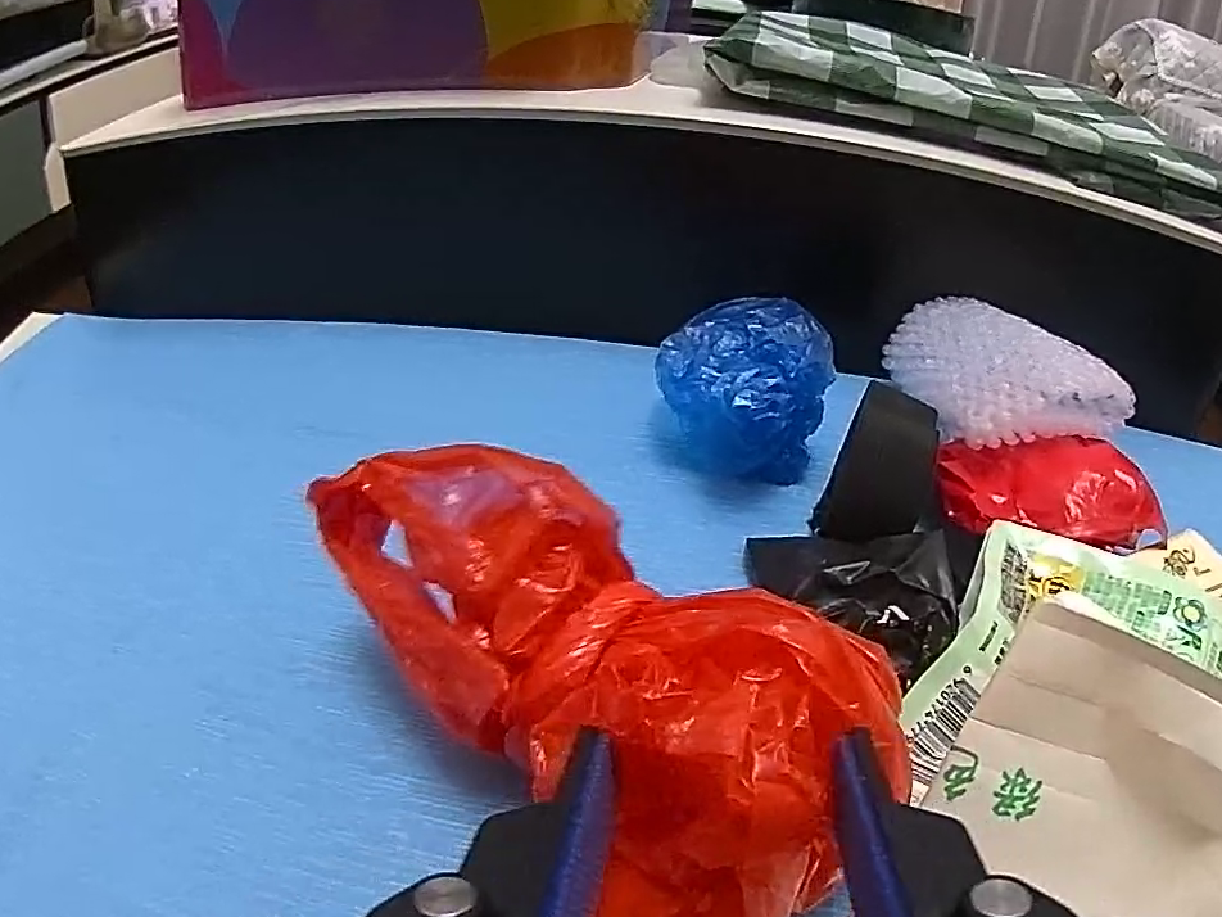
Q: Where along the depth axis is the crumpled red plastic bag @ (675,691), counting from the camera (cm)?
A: roughly 12.4 cm
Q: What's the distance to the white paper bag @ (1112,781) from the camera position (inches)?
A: roughly 5.6 in
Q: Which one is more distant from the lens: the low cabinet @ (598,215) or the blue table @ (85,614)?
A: the low cabinet
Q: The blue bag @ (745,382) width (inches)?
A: roughly 2.3 in
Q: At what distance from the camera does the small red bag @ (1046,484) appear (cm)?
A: roughly 23.1 cm
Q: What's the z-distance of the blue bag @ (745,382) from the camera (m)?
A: roughly 0.237 m
